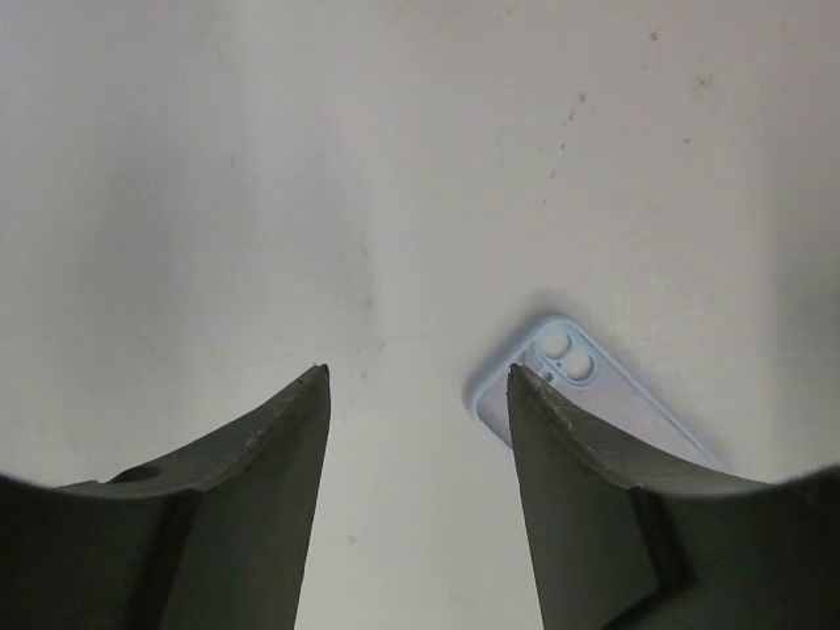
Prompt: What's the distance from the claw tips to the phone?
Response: 14.4cm

